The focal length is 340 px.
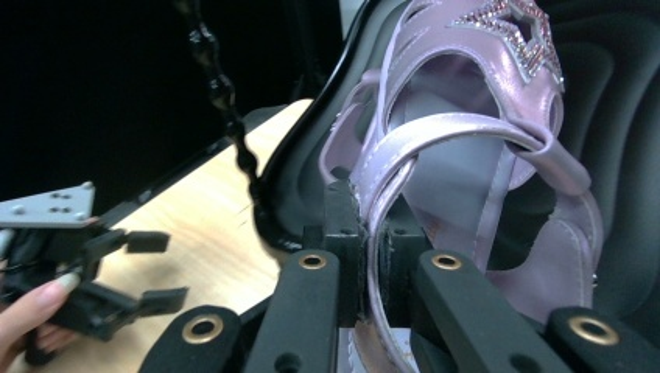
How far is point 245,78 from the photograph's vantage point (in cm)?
170.9

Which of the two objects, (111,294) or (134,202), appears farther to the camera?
(134,202)

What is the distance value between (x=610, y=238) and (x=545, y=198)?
0.123 ft

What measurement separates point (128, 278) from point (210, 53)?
0.980 ft

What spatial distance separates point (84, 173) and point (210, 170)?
2.648 feet

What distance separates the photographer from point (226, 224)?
16.61 inches

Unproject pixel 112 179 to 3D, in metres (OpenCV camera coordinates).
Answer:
(-0.739, -0.023, 1.148)

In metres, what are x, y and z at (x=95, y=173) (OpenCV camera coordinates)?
(-0.763, -0.042, 1.097)

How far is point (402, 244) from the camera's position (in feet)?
0.261

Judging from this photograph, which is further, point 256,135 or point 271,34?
point 271,34

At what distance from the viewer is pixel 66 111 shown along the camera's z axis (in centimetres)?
96.8

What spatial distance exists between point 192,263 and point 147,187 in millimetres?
1022

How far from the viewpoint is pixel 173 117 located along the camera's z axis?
4.048 ft

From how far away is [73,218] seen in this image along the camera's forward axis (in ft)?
0.830

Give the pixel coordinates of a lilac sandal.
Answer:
(467,156)

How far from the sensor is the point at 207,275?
0.363 m

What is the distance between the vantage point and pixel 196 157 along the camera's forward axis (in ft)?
4.510

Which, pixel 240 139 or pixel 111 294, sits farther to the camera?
pixel 111 294
